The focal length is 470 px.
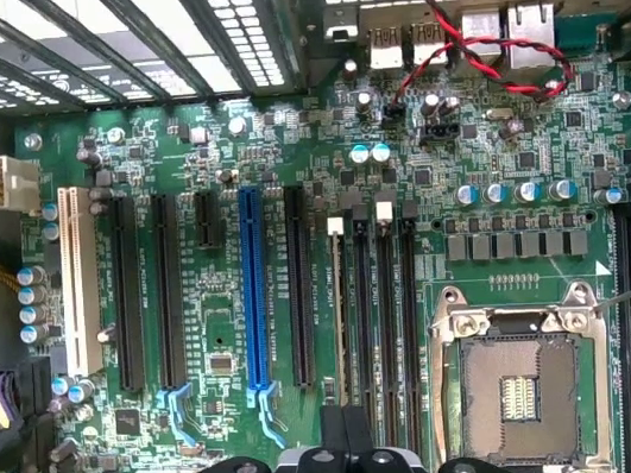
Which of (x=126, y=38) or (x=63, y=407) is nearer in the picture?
(x=126, y=38)

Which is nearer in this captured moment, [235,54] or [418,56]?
[235,54]

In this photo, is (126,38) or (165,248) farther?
(165,248)

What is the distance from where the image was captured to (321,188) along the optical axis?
21.5cm

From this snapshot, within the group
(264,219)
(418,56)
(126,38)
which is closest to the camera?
(126,38)

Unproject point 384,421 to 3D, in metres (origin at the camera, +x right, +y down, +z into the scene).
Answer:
(0.031, 0.084, 0.211)

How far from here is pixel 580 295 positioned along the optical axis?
209 millimetres

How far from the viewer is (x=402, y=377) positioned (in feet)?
0.70

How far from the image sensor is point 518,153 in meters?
0.21

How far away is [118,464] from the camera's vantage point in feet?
0.72

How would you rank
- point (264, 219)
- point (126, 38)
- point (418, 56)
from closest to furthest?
1. point (126, 38)
2. point (418, 56)
3. point (264, 219)

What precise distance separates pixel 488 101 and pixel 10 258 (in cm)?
23.5

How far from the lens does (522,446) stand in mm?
207

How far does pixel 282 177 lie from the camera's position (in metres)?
0.22

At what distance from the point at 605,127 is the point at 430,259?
0.10 meters

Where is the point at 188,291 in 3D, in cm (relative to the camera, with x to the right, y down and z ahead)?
(-6.0, 2.6, 21.9)

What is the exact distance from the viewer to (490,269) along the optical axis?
21.0cm

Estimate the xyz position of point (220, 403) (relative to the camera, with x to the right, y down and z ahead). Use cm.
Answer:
(-4.5, 7.9, 21.8)

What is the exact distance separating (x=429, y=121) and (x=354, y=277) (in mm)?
78

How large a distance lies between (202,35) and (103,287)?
0.13 metres

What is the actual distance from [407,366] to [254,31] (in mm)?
152

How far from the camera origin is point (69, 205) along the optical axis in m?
0.21

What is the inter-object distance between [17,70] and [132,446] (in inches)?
6.77
